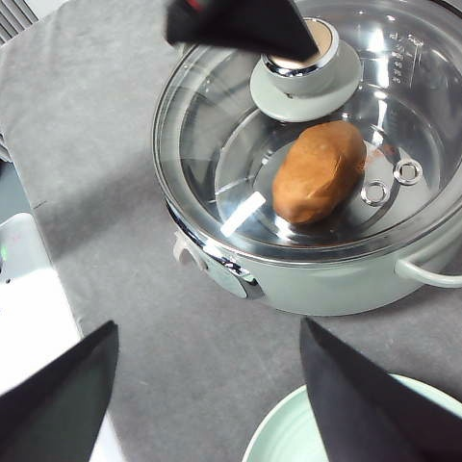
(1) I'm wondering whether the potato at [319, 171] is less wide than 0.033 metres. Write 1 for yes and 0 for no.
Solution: 0
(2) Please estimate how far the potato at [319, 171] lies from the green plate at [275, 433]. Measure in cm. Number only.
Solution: 20.6
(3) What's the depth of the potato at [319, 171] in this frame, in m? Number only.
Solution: 0.327
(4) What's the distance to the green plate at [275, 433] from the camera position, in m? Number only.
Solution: 0.342
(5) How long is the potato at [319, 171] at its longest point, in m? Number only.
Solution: 0.090
